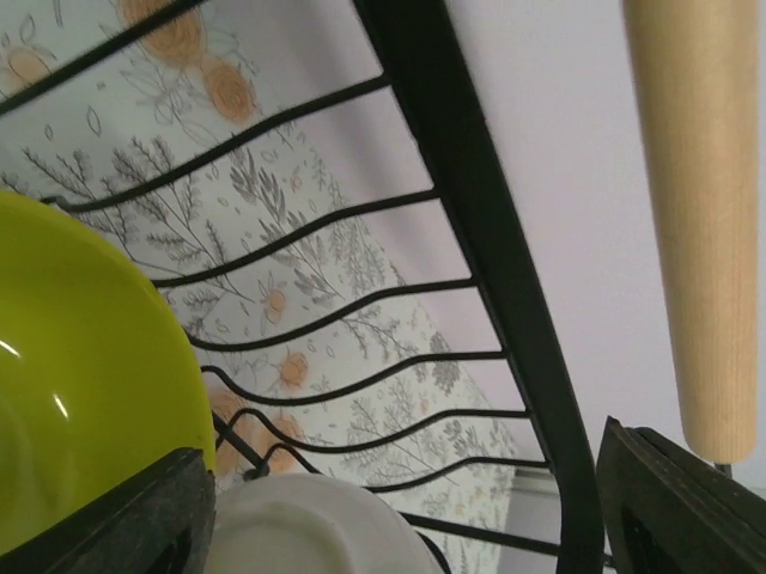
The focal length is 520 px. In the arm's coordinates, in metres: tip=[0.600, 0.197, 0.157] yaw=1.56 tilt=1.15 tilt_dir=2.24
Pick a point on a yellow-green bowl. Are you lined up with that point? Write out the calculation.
Yellow-green bowl: pixel (43, 391)
Where the gripper would land, going straight down: (52, 433)
Gap right in the image ≈ -0.004 m
Gap up in the image ≈ 0.013 m
Image right, in the arm's axes = (cos(yaw), sin(yaw)) = (cos(1.56), sin(1.56)) = (0.011, 1.000)
Image up, in the arm's axes = (-sin(yaw), cos(yaw)) = (-1.000, 0.011)
Move = gap right × image right + gap up × image up = -0.004 × (0.011, 1.000) + 0.013 × (-1.000, 0.011) = (-0.013, -0.004) m
New position = tip + move = (0.600, 0.197) + (-0.013, -0.004) = (0.587, 0.193) m
Distance to move = √((-0.013)² + (-0.004)²) = 0.014 m
Lined up (within 0.02 m)? 0.014 < 0.02, so yes
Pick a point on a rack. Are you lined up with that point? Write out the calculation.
Rack: pixel (407, 24)
Where the gripper would land, going straight down: (52, 433)
Gap right in the image ≈ -0.018 m, after correcting for the viewing angle (in raw pixels, the point is right of the landing spot)
Gap up in the image ≈ 0.077 m
Image right, in the arm's axes = (cos(yaw), sin(yaw)) = (cos(1.56), sin(1.56)) = (0.011, 1.000)
Image up, in the arm's axes = (-sin(yaw), cos(yaw)) = (-1.000, 0.011)
Move = gap right × image right + gap up × image up = -0.018 × (0.011, 1.000) + 0.077 × (-1.000, 0.011) = (-0.077, -0.017) m
New position = tip + move = (0.600, 0.197) + (-0.077, -0.017) = (0.523, 0.180) m
Distance to move = √((-0.077)² + (-0.017)²) = 0.079 m
Lined up (within 0.02 m)? 0.079 ≥ 0.02, so no
